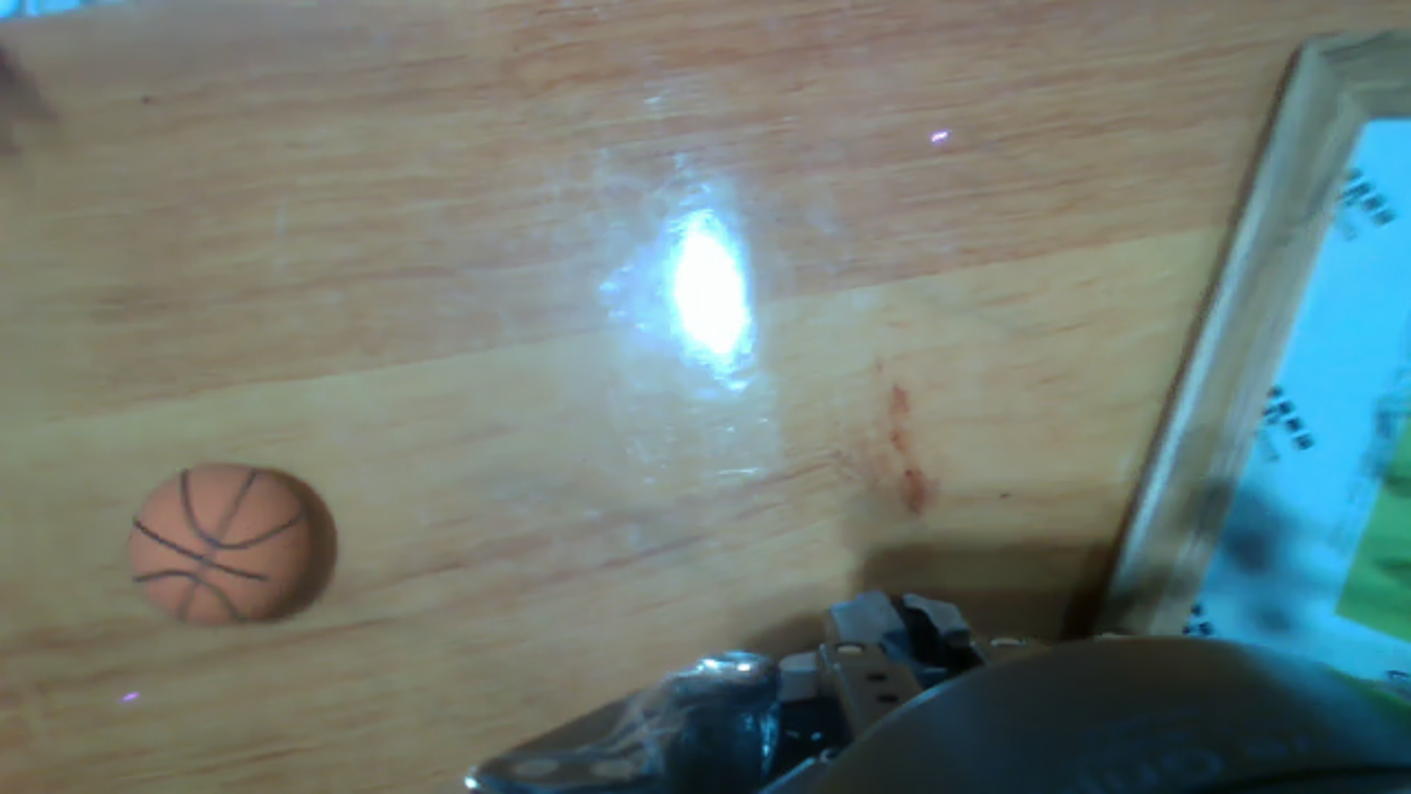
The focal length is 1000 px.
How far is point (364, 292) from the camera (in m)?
0.403
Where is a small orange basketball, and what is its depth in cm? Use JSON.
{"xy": [217, 543], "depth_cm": 38.3}
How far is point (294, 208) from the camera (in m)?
0.404
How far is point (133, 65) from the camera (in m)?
0.407
